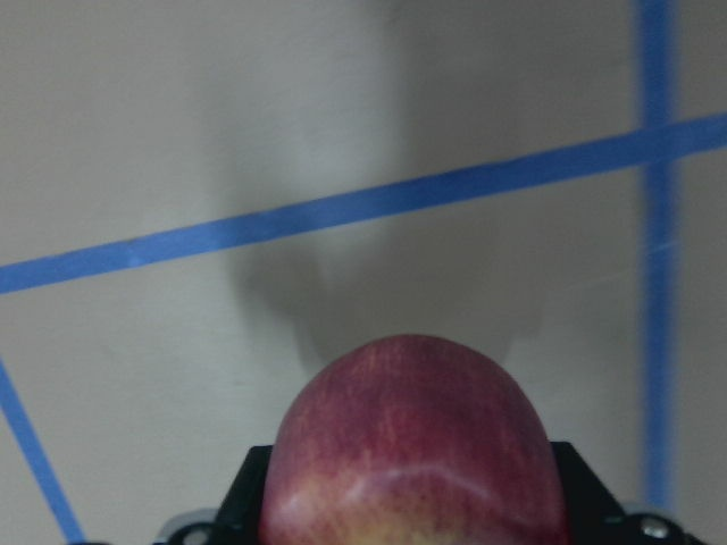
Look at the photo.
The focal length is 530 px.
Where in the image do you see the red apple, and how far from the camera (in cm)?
(415, 443), 11.5 cm

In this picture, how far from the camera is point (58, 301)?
Around 18.3 cm

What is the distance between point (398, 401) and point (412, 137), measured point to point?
Around 7.9 cm

